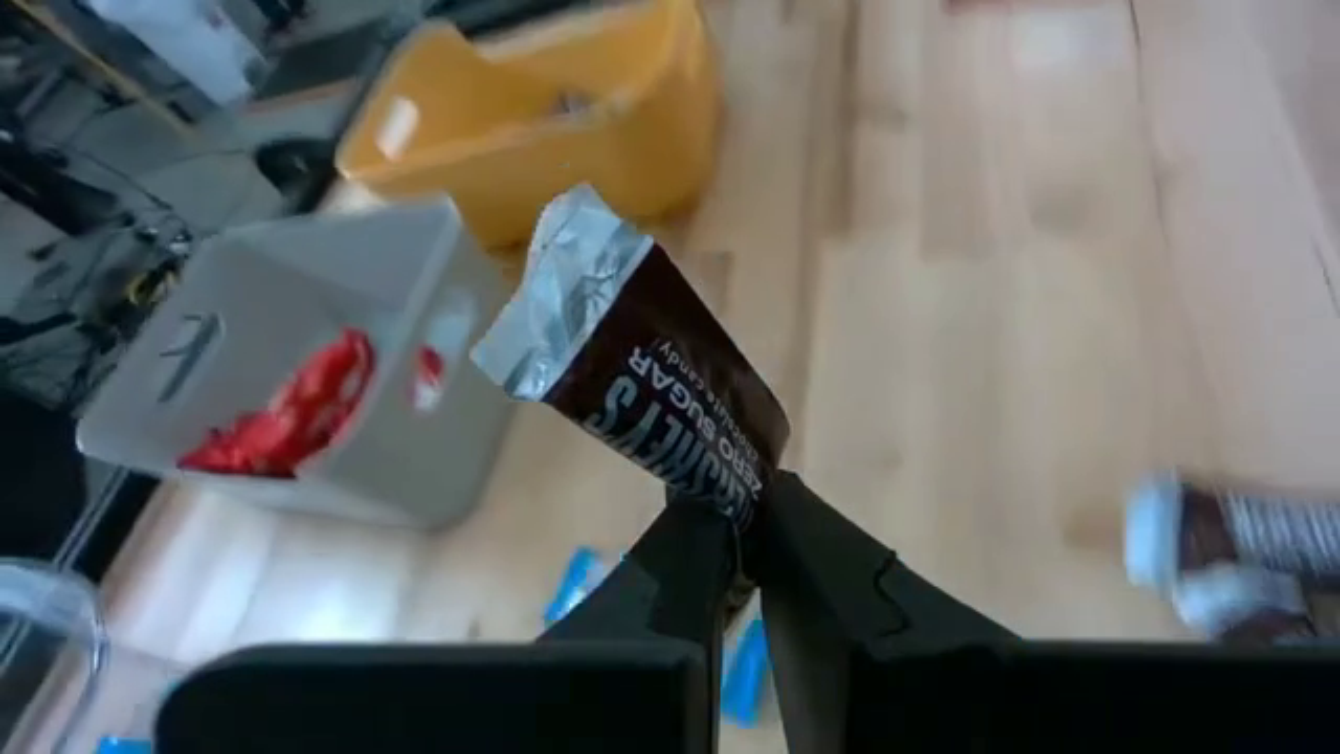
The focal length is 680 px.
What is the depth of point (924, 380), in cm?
25.9
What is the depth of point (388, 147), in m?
0.41
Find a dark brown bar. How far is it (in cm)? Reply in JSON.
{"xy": [668, 411], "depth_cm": 8.4}
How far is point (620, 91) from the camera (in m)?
0.43
